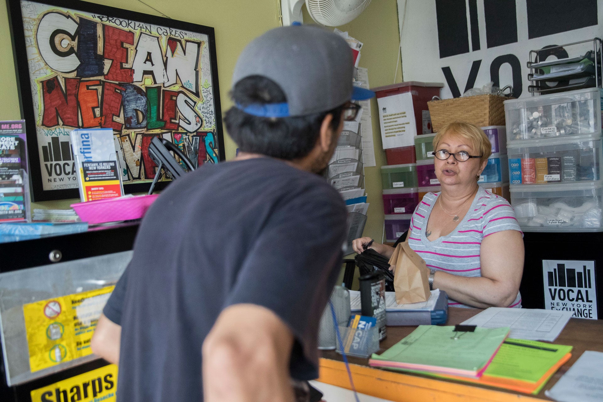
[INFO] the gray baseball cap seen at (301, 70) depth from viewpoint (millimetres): 1083
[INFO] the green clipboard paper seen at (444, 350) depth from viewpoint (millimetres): 1509
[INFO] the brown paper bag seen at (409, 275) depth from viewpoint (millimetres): 1802
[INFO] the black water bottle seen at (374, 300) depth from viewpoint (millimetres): 1629
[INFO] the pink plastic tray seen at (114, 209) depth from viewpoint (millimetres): 1692
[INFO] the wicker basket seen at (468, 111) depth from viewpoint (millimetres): 3059
